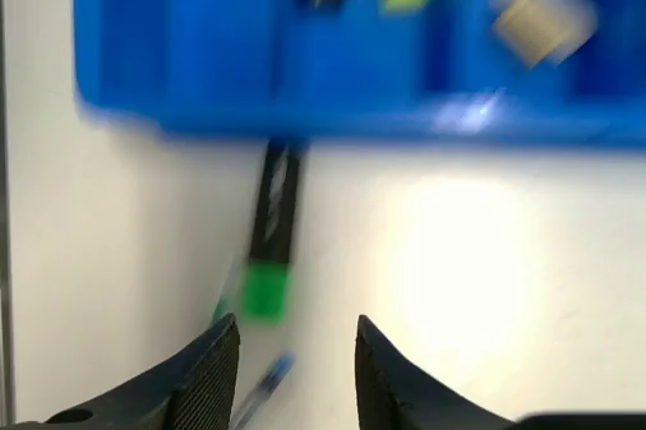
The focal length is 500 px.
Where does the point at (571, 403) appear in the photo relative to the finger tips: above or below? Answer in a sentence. The point at (571, 403) appears below the finger tips in the photo.
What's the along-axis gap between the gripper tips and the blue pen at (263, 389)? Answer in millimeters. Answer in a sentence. The blue pen at (263, 389) lies ahead of the gripper tips, along the gripper axis, by 57 millimeters.
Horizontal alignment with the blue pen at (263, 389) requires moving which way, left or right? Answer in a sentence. Measured against the claw, the blue pen at (263, 389) lies left.
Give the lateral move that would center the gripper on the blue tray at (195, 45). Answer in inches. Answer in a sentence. The TCP must translate sideways to align with the blue tray at (195, 45), by 2.7 inches left.
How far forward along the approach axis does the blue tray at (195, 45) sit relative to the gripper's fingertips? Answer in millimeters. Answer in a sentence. The approach-axis offset between the TCP and the blue tray at (195, 45) is 214 millimeters.
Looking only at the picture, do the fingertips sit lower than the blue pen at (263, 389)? No.
